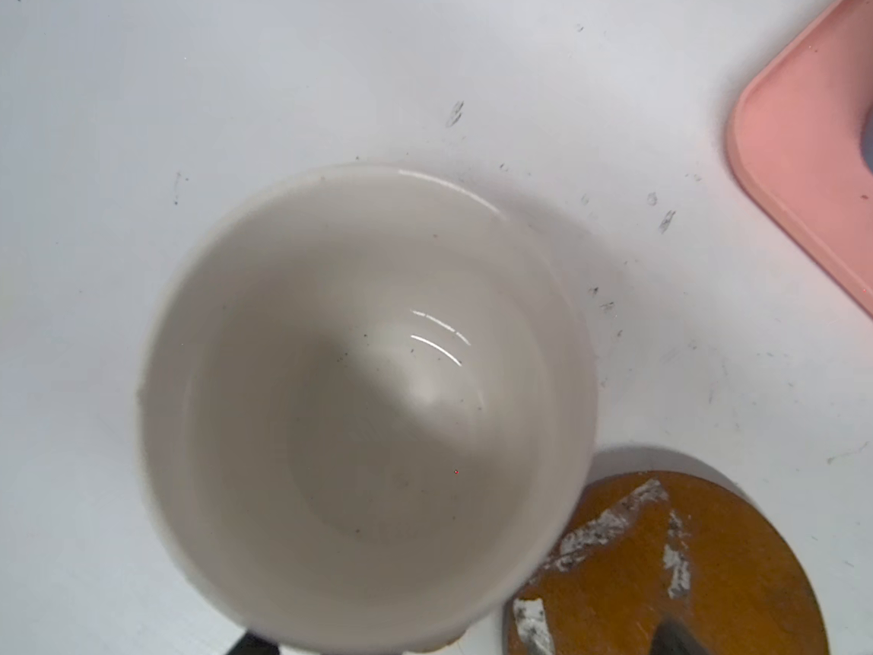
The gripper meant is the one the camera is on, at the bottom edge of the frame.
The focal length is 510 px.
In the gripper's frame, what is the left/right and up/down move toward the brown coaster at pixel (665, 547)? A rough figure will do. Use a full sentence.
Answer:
The alignment correction needed for the brown coaster at pixel (665, 547) in the tool frame is 7 centimeters right and 5 centimeters down.
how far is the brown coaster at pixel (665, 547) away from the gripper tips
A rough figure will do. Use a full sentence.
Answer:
The Euclidean distance from the gripper fingertips to the brown coaster at pixel (665, 547) is 11 centimeters.
